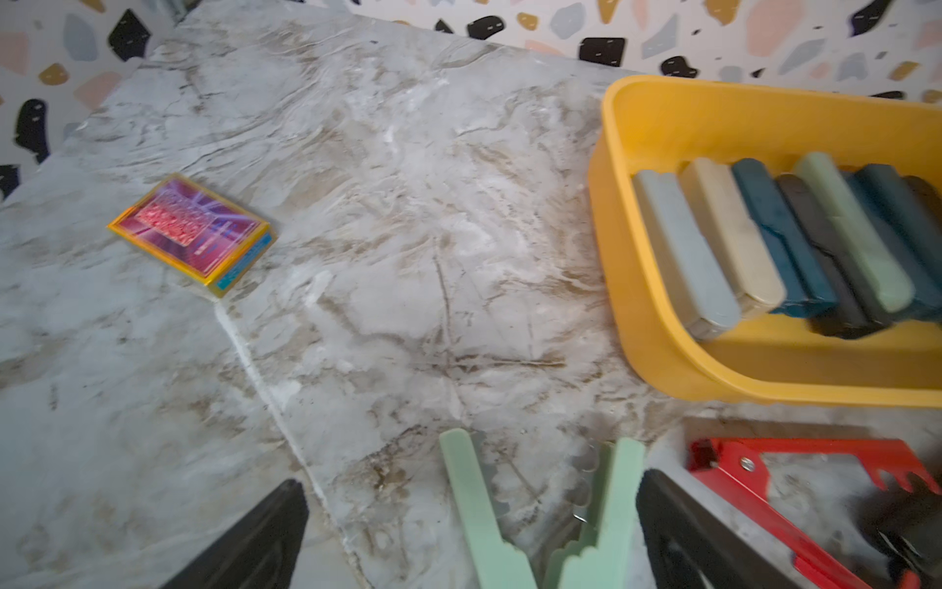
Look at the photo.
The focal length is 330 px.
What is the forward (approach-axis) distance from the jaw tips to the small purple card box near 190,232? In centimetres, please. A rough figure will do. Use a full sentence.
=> Ignoring sideways offset, the small purple card box near 190,232 is ahead of the fingertips along the tool axis by 17 cm.
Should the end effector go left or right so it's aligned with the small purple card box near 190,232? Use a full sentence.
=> With respect to the fingers, the small purple card box near 190,232 is located on the left.
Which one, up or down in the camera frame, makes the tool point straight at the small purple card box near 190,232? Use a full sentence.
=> For pointing at the small purple card box near 190,232, the required shift in the wrist image is up.
